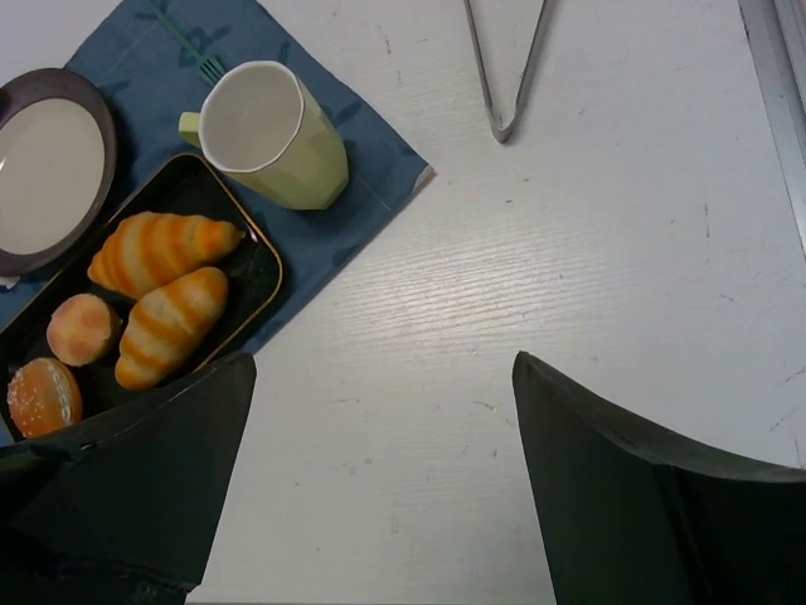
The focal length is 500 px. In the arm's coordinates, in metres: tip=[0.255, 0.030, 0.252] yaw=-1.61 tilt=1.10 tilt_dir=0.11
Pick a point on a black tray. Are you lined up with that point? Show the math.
Black tray: at (185, 188)
Spot straight below the gripper: (482, 388)
Error right in the picture ≈ -0.279 m
Error up in the picture ≈ 0.192 m
Picture right, in the arm's axes = (cos(yaw), sin(yaw)) = (cos(-1.61), sin(-1.61)) = (-0.039, -0.999)
Picture up, in the arm's axes = (-sin(yaw), cos(yaw)) = (0.999, -0.039)
Move = error right × picture right + error up × picture up = -0.279 × (-0.039, -0.999) + 0.192 × (0.999, -0.039) = (0.203, 0.271) m
Goal = tip + move = (0.255, 0.030) + (0.203, 0.271) = (0.458, 0.301) m
Length of the move = √(0.203² + 0.271²) = 0.339 m
Lined up (within 0.02 m)? 0.339 ≥ 0.02, so no
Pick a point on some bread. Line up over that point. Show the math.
Bread: at (153, 248)
Spot straight below the gripper: (482, 388)
Error right in the picture ≈ -0.271 m
Error up in the picture ≈ 0.117 m
Picture right, in the arm's axes = (cos(yaw), sin(yaw)) = (cos(-1.61), sin(-1.61)) = (-0.039, -0.999)
Picture up, in the arm's axes = (-sin(yaw), cos(yaw)) = (0.999, -0.039)
Move = error right × picture right + error up × picture up = -0.271 × (-0.039, -0.999) + 0.117 × (0.999, -0.039) = (0.127, 0.266) m
Goal = tip + move = (0.255, 0.030) + (0.127, 0.266) = (0.382, 0.296) m
Length of the move = √(0.127² + 0.266²) = 0.295 m
Lined up already (within 0.02 m)? 0.295 ≥ 0.02, so no
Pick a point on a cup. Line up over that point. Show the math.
Cup: at (261, 129)
Spot straight below the gripper: (482, 388)
Error right in the picture ≈ -0.149 m
Error up in the picture ≈ 0.189 m
Picture right, in the arm's axes = (cos(yaw), sin(yaw)) = (cos(-1.61), sin(-1.61)) = (-0.039, -0.999)
Picture up, in the arm's axes = (-sin(yaw), cos(yaw)) = (0.999, -0.039)
Move = error right × picture right + error up × picture up = -0.149 × (-0.039, -0.999) + 0.189 × (0.999, -0.039) = (0.195, 0.141) m
Goal = tip + move = (0.255, 0.030) + (0.195, 0.141) = (0.450, 0.171) m
Length of the move = √(0.195² + 0.141²) = 0.241 m
Lined up already (within 0.02 m)? 0.241 ≥ 0.02, so no
